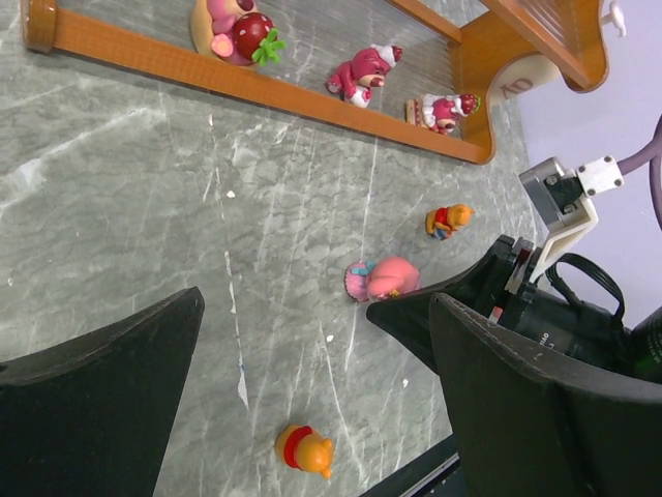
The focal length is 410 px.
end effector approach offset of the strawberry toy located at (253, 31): 20 centimetres.
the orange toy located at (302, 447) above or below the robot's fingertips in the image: Below.
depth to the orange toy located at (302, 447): 27 centimetres.
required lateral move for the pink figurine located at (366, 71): Right.
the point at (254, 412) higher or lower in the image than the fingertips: Lower.
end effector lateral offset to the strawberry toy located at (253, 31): 5 centimetres to the left.
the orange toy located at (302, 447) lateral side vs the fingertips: Left.
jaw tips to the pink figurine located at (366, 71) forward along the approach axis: 27 centimetres.
